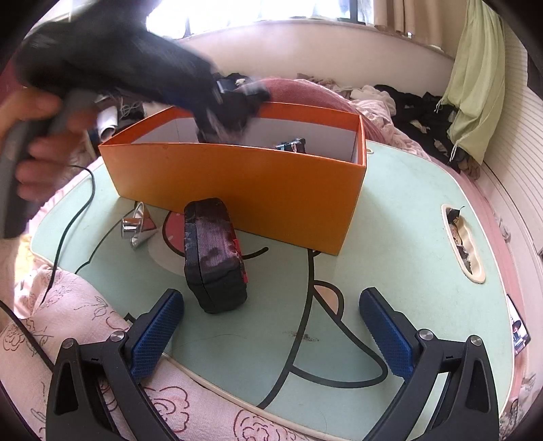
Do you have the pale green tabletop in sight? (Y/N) Y
